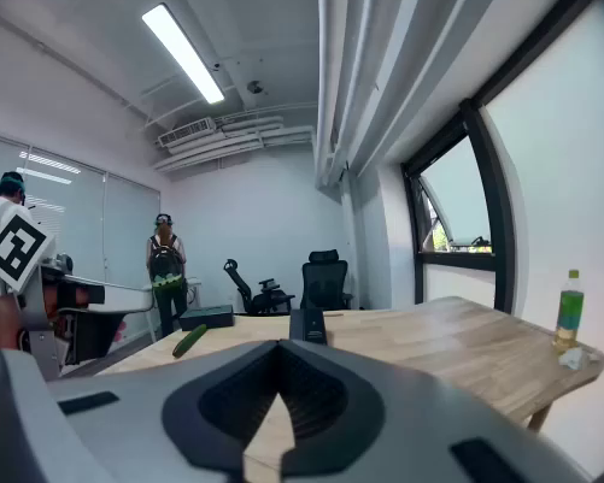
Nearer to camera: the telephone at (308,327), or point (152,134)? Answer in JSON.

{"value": "telephone at (308,327)"}

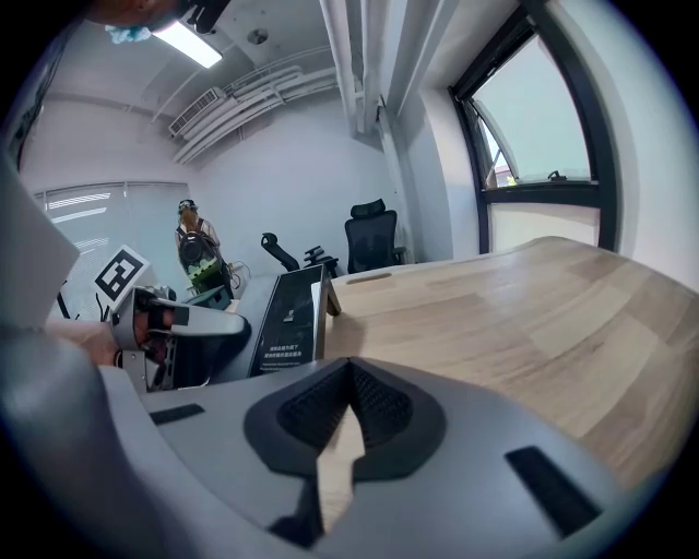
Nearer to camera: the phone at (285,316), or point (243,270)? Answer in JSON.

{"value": "phone at (285,316)"}

